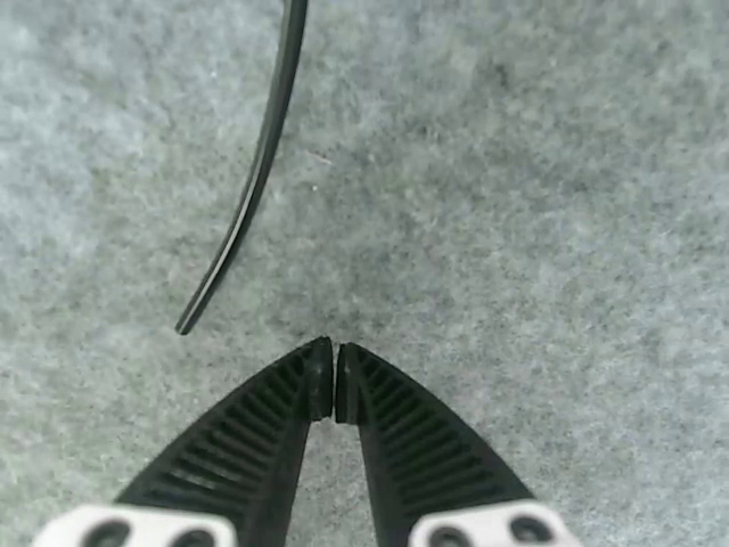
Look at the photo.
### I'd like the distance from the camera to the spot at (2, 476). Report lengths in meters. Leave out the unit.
0.140

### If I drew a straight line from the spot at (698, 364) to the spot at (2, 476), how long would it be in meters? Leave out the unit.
0.190

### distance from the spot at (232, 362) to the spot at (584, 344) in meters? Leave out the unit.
0.090

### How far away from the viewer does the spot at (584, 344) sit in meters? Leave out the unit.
0.133

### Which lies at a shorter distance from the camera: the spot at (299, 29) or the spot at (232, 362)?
spot at (299, 29)

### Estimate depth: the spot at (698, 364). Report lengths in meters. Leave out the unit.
0.135

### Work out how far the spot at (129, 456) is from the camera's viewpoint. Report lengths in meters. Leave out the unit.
0.139

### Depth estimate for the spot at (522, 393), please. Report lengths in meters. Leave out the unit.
0.136

